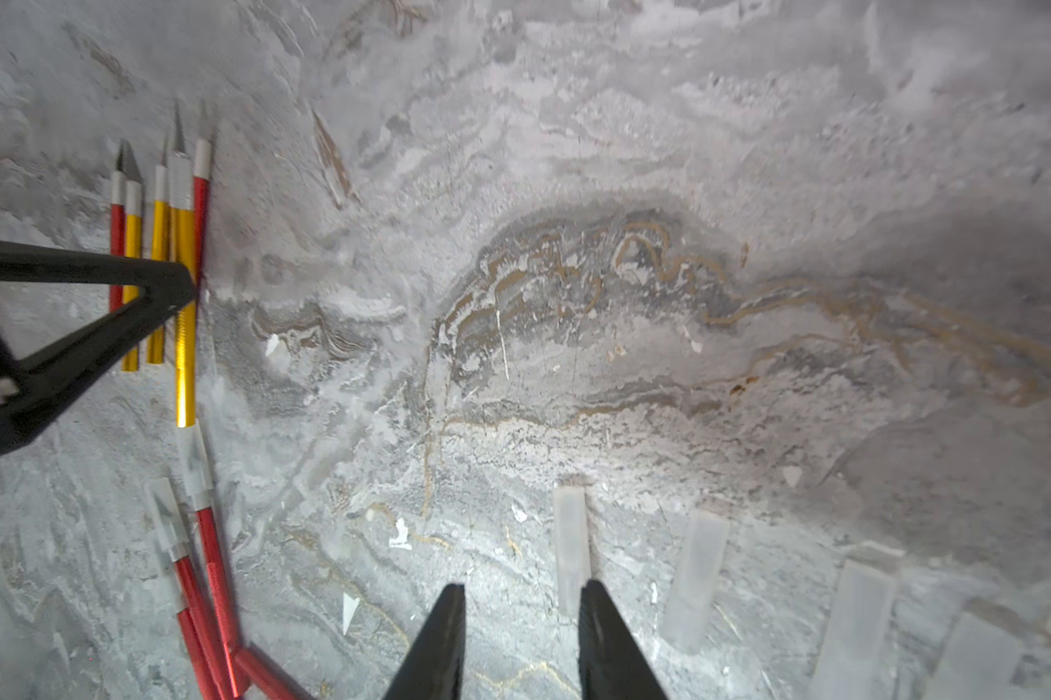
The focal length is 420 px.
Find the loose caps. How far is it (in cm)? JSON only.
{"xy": [570, 551], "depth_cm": 15.2}
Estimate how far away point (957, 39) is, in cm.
11.8
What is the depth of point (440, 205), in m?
0.187
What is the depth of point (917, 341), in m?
0.121
